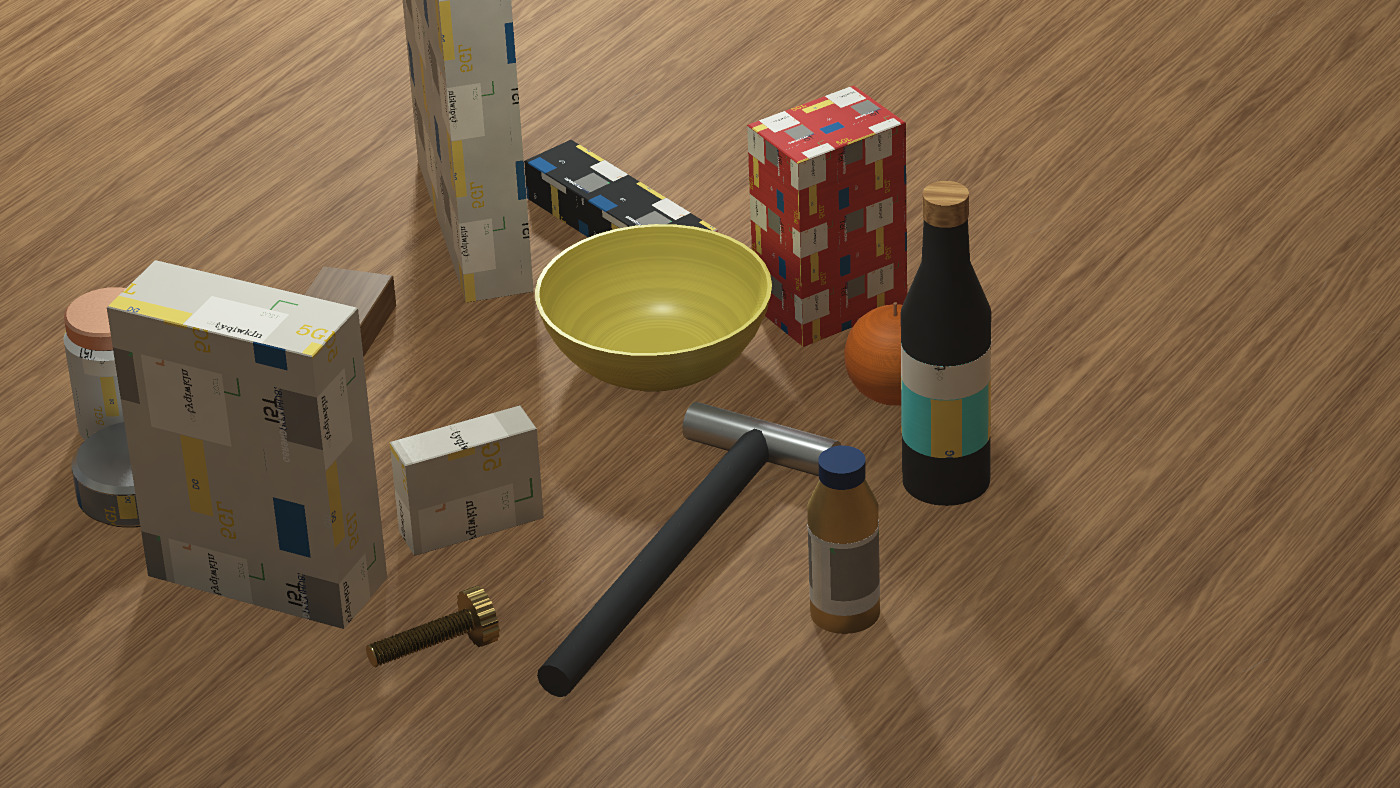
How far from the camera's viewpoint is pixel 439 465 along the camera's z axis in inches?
99.47

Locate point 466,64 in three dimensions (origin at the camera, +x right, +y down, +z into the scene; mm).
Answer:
(-165, -233, 2694)

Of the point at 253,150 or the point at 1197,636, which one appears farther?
the point at 253,150

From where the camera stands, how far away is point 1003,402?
8.785 feet

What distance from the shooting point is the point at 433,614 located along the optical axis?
2.51 m

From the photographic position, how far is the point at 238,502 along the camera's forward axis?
8.114ft

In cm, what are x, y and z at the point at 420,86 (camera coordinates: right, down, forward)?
(-21.0, -23.1, 286.5)

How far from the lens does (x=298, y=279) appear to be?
9.323 ft

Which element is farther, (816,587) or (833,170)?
(833,170)

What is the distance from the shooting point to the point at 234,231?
2.90 m

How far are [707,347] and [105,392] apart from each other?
0.42 meters

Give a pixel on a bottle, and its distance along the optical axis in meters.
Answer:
[946,360], 2.513 meters

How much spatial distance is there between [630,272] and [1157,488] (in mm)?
434

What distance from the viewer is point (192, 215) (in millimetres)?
2920

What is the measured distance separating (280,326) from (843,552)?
0.39m

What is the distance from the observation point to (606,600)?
247.1cm

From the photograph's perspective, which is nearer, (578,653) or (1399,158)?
(578,653)

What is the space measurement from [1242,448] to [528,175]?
0.61 m
